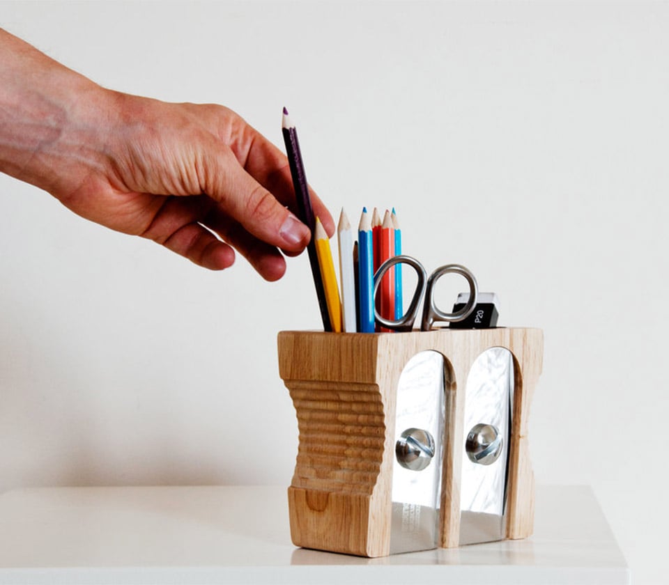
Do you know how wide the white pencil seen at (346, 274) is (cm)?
0.7 cm
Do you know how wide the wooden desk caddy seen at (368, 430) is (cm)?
10.6 cm
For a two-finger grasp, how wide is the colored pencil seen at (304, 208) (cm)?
0.6 cm
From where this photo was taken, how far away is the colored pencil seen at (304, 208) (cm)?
60.3 cm
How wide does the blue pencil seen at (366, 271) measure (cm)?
0.6 cm
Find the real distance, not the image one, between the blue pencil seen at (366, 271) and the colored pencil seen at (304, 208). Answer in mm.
43 mm
